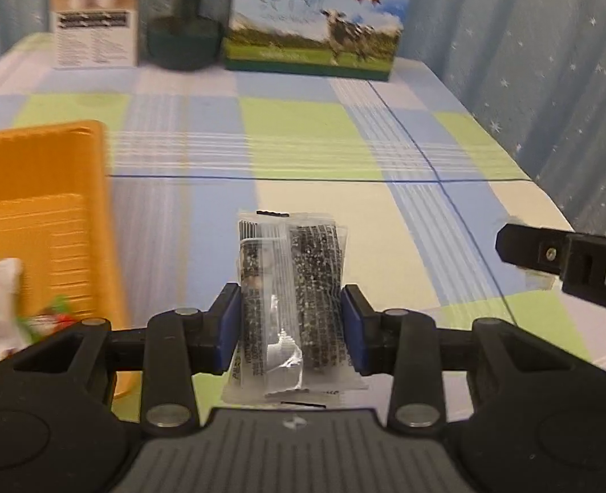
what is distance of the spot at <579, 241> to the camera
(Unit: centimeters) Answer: About 12.4 cm.
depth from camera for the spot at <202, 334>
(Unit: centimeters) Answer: About 10.2 cm.
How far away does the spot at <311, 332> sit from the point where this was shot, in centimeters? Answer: About 14.8 cm.
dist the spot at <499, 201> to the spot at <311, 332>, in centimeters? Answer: About 42.1 cm.
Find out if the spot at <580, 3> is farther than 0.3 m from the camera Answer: Yes.
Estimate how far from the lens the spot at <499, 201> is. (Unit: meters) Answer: About 0.485 m.
